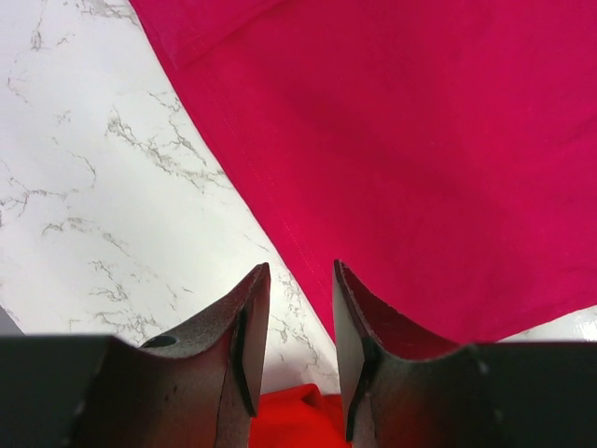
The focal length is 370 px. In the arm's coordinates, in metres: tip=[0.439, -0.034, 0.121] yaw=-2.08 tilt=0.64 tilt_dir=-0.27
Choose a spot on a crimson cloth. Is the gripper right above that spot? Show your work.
Crimson cloth: pixel (409, 140)
Where the gripper would land: (328, 213)
Offset right in the image ~ 0.050 m
Offset up in the image ~ 0.048 m
Image right, in the arm's axes = (cos(yaw), sin(yaw)) = (cos(-2.08), sin(-2.08)) = (-0.487, -0.873)
Image up, in the arm's axes = (-sin(yaw), cos(yaw)) = (0.873, -0.487)
Move = offset right * image right + offset up * image up = 0.050 * (-0.487, -0.873) + 0.048 * (0.873, -0.487) = (0.018, -0.067) m
Goal = tip + move = (0.439, -0.034) + (0.018, -0.067) = (0.457, -0.101) m
Length of the move = sqrt(0.018**2 + (-0.067)**2) = 0.069 m
Lined up (within 0.02 m)? 0.069 >= 0.02, so no
